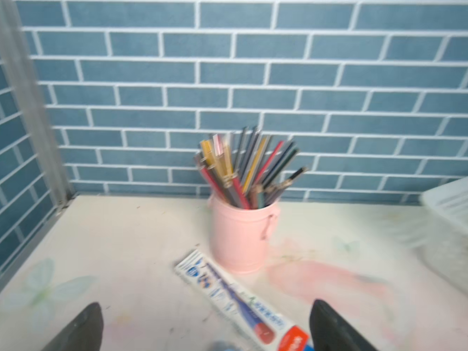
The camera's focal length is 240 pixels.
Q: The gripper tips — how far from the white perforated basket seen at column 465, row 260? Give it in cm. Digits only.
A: 41.8
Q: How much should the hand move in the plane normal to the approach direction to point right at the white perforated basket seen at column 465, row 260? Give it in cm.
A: right 34.9 and down 15.4
